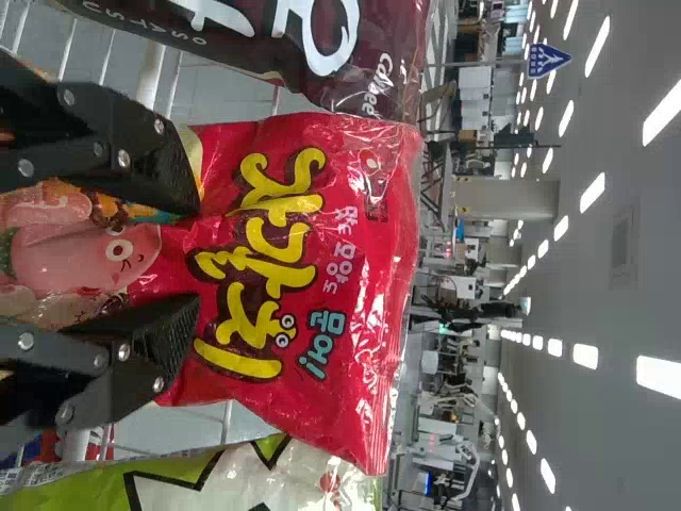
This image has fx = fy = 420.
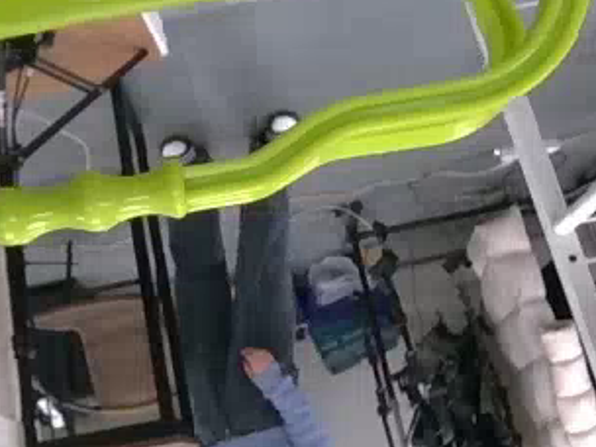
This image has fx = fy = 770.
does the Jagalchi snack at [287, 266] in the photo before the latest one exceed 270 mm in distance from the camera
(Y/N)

N

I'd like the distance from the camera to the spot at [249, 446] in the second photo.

Approximately 2117 mm.

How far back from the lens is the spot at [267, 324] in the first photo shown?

Roughly 151 mm.

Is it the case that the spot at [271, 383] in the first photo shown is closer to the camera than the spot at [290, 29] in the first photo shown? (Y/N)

Y

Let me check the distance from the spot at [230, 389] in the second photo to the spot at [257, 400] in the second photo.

My estimate is 88 mm.

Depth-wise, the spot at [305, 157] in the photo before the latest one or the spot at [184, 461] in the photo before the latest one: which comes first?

The spot at [305, 157] in the photo before the latest one is nearer.

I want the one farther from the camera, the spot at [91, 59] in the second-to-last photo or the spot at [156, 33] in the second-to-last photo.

That's the spot at [91, 59] in the second-to-last photo.

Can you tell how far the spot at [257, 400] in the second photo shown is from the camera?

Looks like 2162 mm.

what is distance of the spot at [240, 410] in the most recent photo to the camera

Estimated at 2159 mm.

